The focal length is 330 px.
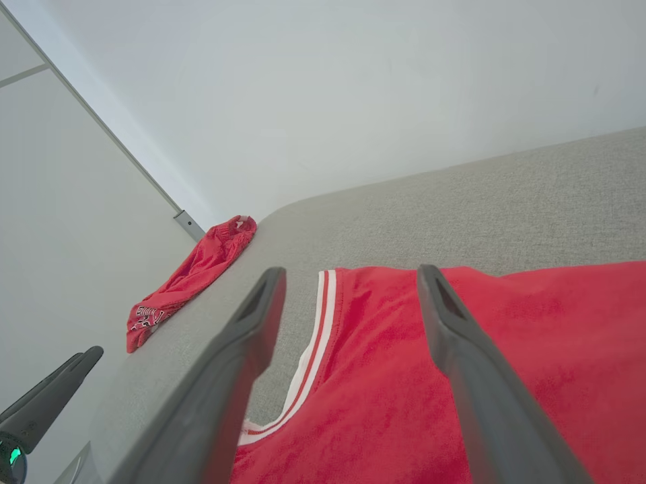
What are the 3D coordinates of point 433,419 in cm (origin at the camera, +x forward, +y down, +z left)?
(14.7, 8.6, -5.3)

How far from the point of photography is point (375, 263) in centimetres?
31.1

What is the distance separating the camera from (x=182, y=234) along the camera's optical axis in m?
1.196

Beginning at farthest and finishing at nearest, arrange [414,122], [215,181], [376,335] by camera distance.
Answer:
1. [215,181]
2. [414,122]
3. [376,335]

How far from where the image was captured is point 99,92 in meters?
1.101

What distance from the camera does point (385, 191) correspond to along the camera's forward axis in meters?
0.454

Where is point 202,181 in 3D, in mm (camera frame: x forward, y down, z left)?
(1138, -195, 383)

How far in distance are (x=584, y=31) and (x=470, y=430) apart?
20.36 inches

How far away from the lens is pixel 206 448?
6.0 cm

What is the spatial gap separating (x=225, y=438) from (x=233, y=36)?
795mm

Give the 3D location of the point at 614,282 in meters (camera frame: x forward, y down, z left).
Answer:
(0.148, 0.020, -0.147)

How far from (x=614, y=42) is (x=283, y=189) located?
0.719m

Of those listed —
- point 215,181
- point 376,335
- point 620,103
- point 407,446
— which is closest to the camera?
point 407,446

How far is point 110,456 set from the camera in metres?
0.356

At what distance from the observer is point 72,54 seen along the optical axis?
1056 mm

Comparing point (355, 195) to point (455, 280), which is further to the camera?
point (355, 195)

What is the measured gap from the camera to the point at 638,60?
1.164 ft

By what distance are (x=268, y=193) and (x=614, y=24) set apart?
2.605ft

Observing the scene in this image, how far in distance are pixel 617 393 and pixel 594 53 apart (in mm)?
453

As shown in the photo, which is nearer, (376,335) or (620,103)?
(376,335)

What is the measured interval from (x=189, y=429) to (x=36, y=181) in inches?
45.65

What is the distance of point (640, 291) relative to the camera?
0.451ft

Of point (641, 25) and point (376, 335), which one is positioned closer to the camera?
point (376, 335)
